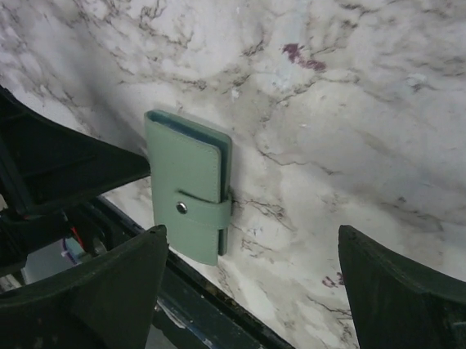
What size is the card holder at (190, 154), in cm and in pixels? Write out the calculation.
Real span ≈ 10.9 cm
Edge pixels: (188, 119), (188, 257)
Span in the image = 257 - 119 = 138 px
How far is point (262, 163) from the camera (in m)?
0.201
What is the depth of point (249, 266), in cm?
25.0
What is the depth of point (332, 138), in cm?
16.7
